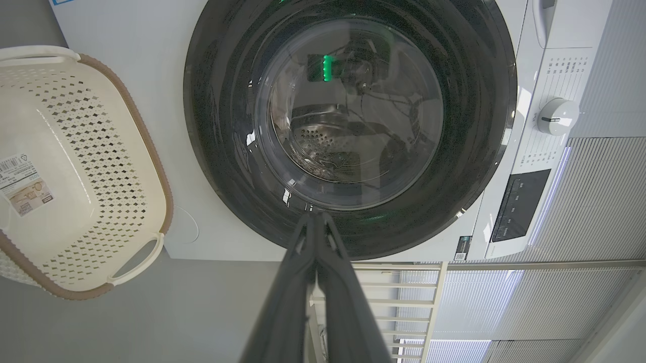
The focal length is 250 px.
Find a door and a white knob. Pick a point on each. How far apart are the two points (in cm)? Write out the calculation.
Door: at (217, 126), depth ≈ 35.9 cm
White knob: at (555, 117), depth ≈ 31.2 cm
Gap across the image ≈ 46.6 cm
Depth gap = 35.9 - 31.2 = 4.7 cm
Total distance = √(gap across the image² + depth gap²) = √(46.6² + 4.7²) = 46.8 cm
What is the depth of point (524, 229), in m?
0.411
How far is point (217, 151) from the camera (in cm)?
37.3
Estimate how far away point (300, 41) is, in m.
0.342
